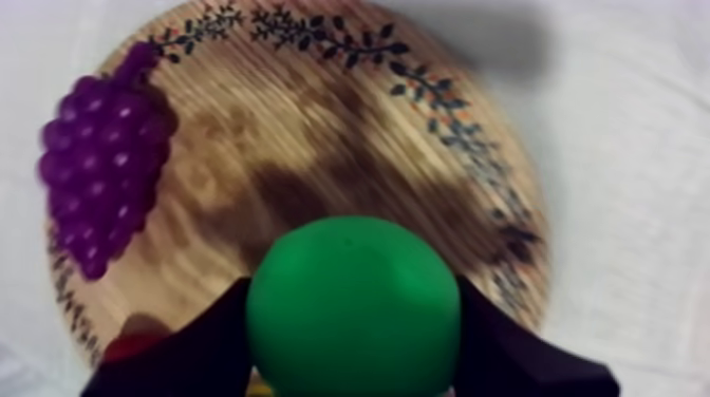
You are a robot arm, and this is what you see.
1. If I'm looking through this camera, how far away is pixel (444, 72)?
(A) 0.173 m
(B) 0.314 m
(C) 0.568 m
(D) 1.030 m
A
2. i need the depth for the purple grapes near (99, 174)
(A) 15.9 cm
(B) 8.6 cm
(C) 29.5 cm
A
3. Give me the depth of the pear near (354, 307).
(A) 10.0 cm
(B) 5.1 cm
A
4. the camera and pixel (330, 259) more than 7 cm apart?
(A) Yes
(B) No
A
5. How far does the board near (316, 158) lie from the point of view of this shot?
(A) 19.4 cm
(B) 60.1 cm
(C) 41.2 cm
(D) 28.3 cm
A
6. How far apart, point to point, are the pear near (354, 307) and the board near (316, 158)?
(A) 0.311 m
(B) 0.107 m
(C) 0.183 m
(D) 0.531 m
B
